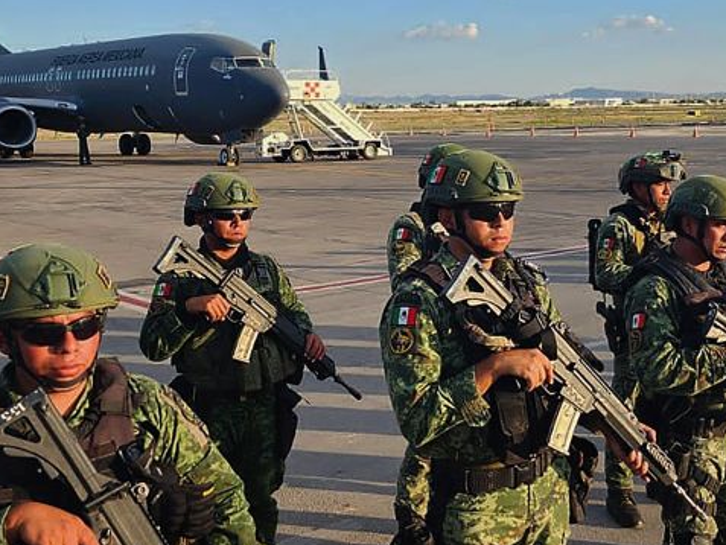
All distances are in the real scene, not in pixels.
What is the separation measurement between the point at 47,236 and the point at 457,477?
51.2 feet

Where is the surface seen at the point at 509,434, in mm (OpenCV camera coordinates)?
(523, 576, 3314)

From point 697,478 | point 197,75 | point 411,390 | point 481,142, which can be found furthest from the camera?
point 481,142

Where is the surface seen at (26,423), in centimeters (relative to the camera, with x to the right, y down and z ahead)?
(-83, 38, 243)

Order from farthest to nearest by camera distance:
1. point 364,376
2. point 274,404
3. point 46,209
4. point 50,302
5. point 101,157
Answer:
point 101,157, point 46,209, point 364,376, point 274,404, point 50,302

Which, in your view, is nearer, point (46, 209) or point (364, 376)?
point (364, 376)

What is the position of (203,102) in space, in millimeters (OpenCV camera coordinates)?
(-5229, -5629, 31632)

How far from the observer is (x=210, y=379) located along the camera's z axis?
4921 millimetres

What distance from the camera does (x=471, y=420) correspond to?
10.7 feet

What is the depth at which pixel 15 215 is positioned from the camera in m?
20.8

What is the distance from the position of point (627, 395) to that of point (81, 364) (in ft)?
11.2

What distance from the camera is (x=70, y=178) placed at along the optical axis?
29.5 meters

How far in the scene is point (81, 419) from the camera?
267 cm

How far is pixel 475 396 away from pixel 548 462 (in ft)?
1.88

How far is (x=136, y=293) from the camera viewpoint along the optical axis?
489 inches

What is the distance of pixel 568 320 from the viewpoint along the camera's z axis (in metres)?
10.6

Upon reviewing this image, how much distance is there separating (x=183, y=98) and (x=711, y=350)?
29632 mm

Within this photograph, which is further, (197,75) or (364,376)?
(197,75)

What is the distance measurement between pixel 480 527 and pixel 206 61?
29633 millimetres

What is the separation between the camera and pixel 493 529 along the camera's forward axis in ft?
11.1

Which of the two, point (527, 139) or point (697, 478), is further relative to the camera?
point (527, 139)

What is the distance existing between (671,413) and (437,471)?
1281 millimetres

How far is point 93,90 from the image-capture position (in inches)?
1386
